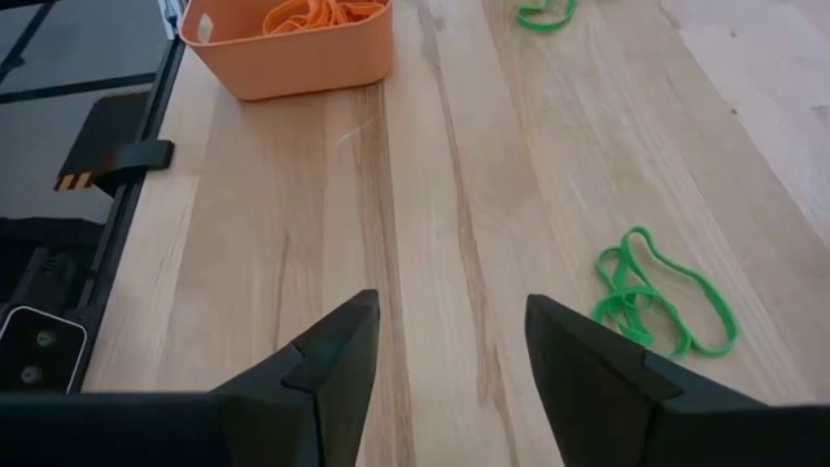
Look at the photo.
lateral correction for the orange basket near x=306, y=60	Left.
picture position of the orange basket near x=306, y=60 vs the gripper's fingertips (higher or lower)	Higher.
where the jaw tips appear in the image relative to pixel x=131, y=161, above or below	Below.
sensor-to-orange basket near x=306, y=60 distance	0.30 meters.
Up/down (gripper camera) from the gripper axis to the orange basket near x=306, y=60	Up.
